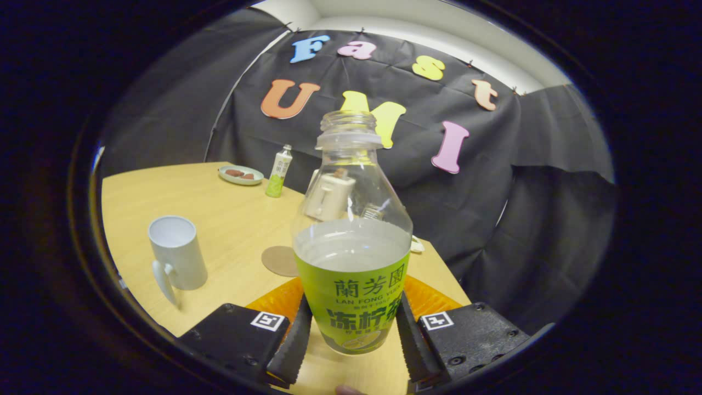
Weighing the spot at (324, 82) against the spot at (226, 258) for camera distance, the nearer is the spot at (226, 258).
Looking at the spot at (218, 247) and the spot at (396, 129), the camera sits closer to the spot at (218, 247).
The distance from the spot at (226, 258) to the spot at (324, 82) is 989 mm.
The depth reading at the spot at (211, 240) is 247 mm.
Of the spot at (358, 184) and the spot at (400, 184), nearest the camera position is the spot at (358, 184).
